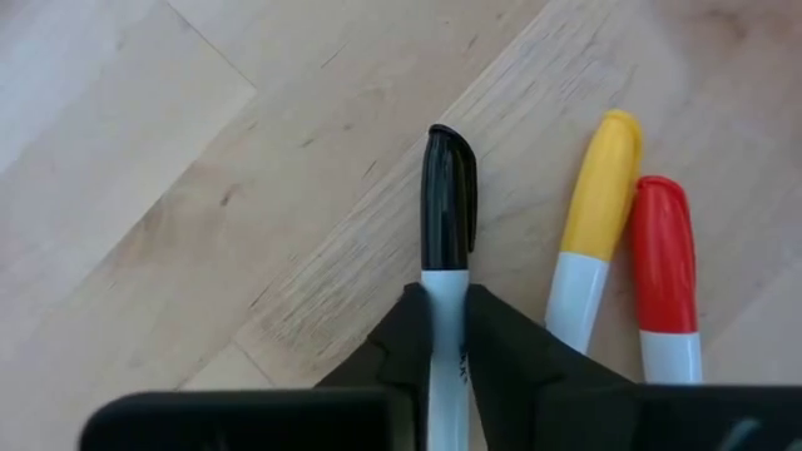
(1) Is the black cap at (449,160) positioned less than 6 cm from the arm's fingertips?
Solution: Yes
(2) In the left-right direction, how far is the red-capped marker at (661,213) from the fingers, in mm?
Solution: Around 49 mm right.
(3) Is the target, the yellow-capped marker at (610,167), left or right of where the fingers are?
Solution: right
